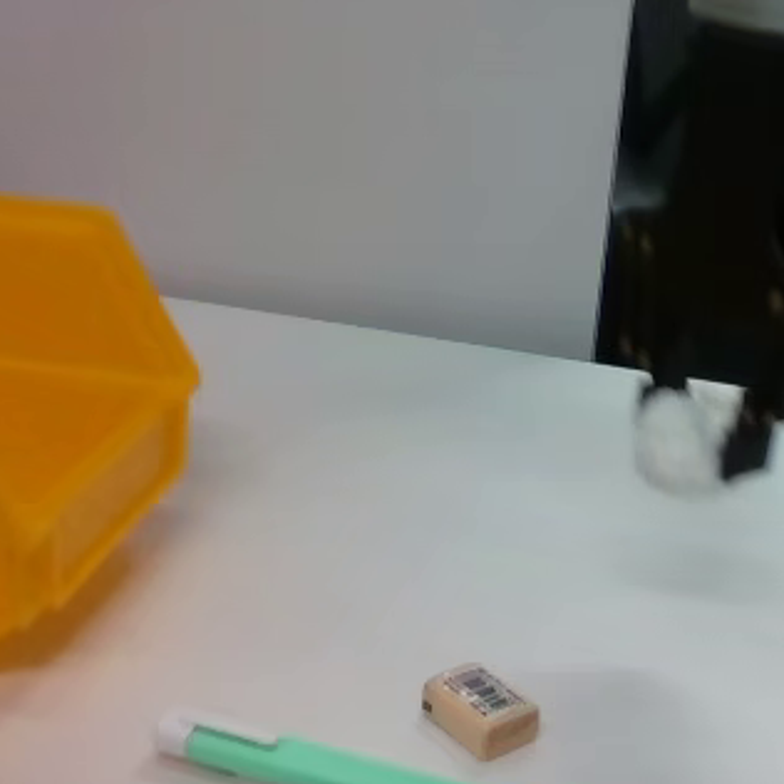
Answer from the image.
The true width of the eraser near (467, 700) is 2 cm.
